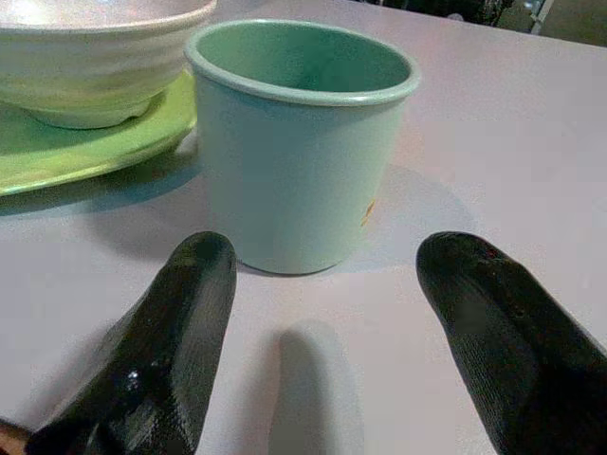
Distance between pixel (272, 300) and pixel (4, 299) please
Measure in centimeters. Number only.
9.8
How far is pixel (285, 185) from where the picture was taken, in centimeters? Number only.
12.9
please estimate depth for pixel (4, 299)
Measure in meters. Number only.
0.139
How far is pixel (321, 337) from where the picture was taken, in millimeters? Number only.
140
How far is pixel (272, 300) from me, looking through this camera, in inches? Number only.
5.9
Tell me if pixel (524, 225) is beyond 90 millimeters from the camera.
yes
